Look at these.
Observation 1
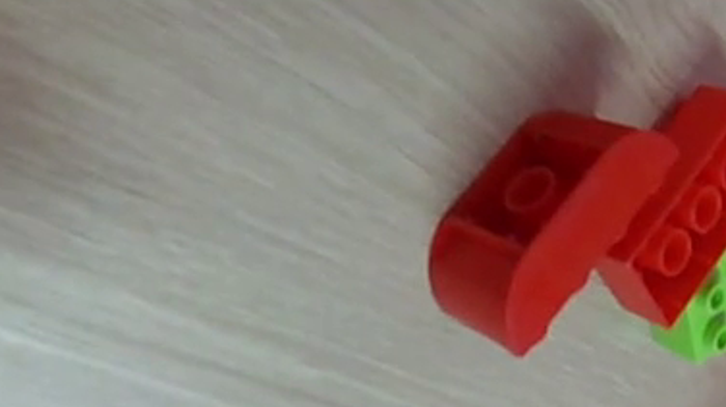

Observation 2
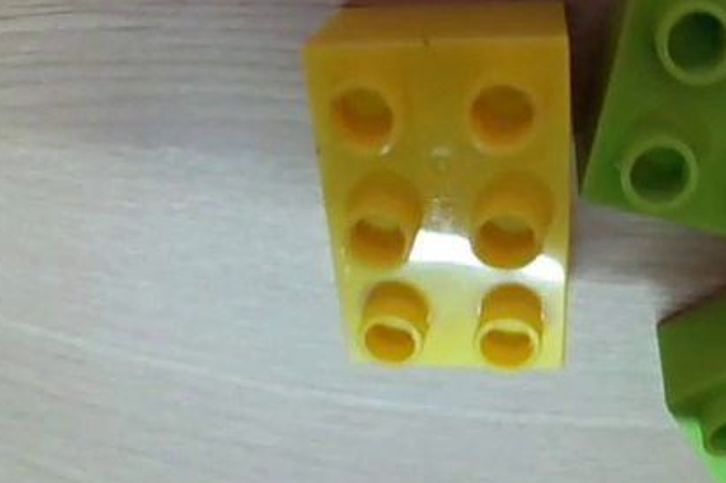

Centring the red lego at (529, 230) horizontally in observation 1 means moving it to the left.
